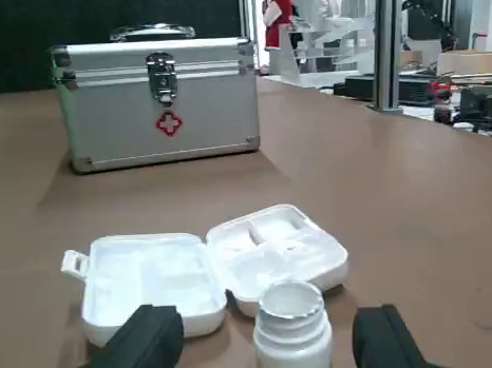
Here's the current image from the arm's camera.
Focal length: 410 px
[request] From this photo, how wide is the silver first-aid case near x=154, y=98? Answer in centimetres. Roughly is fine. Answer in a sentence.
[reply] Measured across, the silver first-aid case near x=154, y=98 comes to 15 cm.
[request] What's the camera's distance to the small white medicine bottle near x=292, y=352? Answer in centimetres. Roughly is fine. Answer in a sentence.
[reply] From the lens, the small white medicine bottle near x=292, y=352 is about 16 cm away.
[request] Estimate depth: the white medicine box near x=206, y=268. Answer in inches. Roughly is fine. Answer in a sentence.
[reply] From the viewpoint of this photo, the white medicine box near x=206, y=268 is 11 in away.
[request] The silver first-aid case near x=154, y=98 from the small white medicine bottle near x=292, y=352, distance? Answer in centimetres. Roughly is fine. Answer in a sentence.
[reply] The segment joining the silver first-aid case near x=154, y=98 and the small white medicine bottle near x=292, y=352 has a length of 44 cm.
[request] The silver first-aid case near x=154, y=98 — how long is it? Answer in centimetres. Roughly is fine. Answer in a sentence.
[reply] The estimate for the length of the silver first-aid case near x=154, y=98 is 24 cm.
